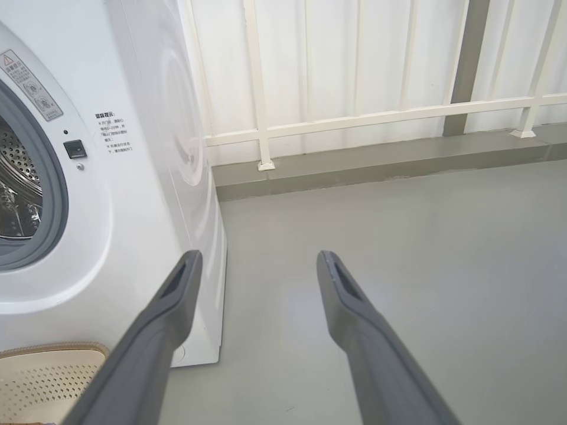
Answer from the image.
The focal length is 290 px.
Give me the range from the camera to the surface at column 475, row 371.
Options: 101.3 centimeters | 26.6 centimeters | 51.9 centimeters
51.9 centimeters
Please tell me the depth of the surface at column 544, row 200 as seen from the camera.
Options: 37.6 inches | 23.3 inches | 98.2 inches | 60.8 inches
37.6 inches
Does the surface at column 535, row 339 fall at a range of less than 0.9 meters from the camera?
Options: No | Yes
Yes
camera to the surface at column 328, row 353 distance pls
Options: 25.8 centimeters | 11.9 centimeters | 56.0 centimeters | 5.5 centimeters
56.0 centimeters
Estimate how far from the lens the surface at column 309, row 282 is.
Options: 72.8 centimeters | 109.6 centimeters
72.8 centimeters
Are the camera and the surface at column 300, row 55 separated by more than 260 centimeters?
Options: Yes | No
No
